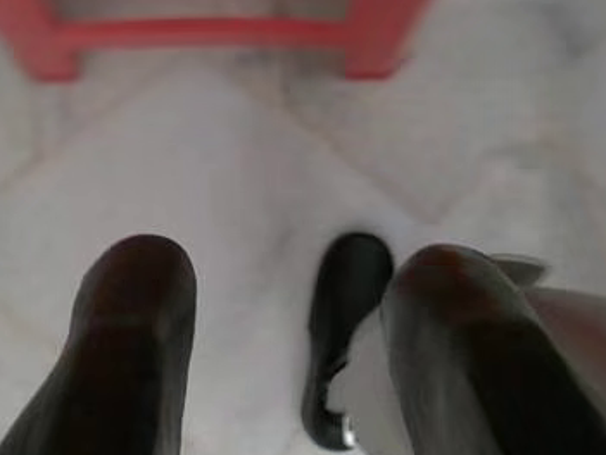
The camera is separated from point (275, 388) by 653 mm.
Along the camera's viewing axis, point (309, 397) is 646 mm out.
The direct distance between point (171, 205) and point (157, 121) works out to 78 mm.
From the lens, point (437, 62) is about 646 mm away.
